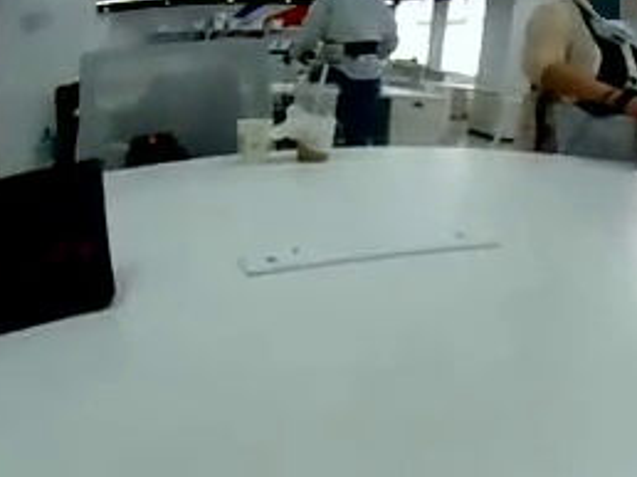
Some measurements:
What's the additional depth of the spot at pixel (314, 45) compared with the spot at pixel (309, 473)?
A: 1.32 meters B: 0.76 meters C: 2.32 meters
C
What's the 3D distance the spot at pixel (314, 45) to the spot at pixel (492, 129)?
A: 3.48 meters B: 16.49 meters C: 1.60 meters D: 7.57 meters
A
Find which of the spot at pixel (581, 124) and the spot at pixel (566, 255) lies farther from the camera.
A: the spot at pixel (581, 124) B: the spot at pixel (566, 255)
A
